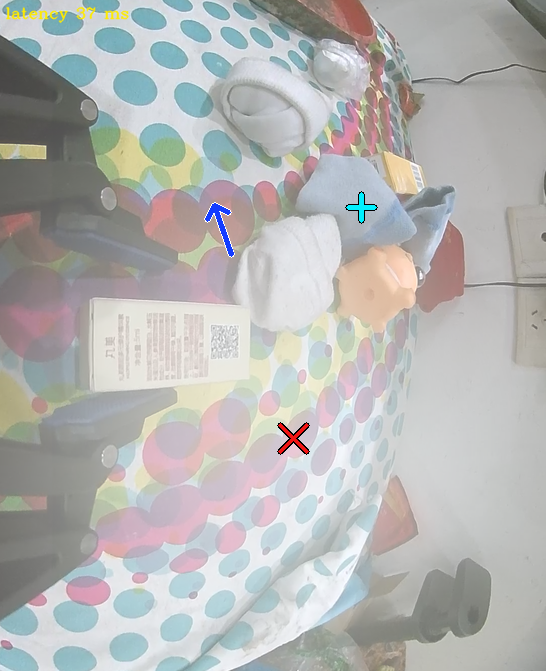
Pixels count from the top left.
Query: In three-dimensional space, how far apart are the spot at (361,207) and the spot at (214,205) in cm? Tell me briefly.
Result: The 3D distance between the spot at (361,207) and the spot at (214,205) comes to 7.9 centimeters.
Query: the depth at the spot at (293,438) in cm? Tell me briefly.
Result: Relative to the camera, the spot at (293,438) sits at a depth of 18.4 centimeters.
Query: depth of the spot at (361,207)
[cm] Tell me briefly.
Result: From where the picture was taken, the spot at (361,207) is about 15.5 centimeters away.
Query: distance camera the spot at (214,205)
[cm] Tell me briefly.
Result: Relative to the camera, the spot at (214,205) sits at a depth of 14.0 centimeters.
